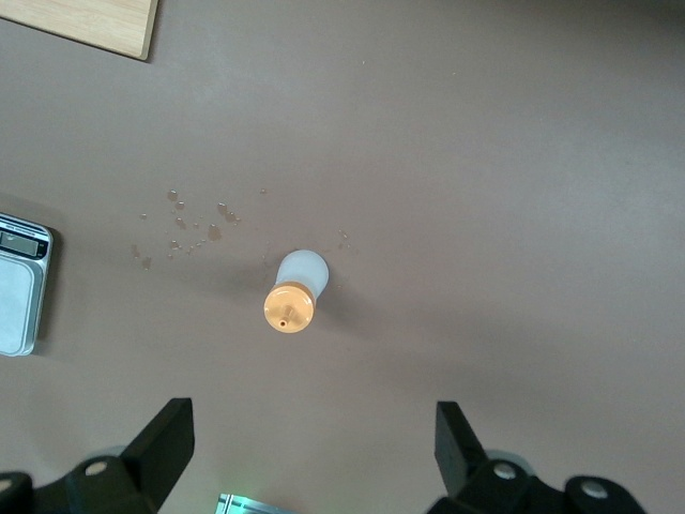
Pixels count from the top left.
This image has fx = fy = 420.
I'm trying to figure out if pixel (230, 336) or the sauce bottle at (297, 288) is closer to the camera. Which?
sauce bottle at (297, 288)
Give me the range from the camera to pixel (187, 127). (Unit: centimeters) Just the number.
56.5
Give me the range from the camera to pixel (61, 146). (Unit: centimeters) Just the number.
57.5
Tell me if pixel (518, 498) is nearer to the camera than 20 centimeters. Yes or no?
Yes
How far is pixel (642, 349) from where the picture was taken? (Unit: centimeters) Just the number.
60.2
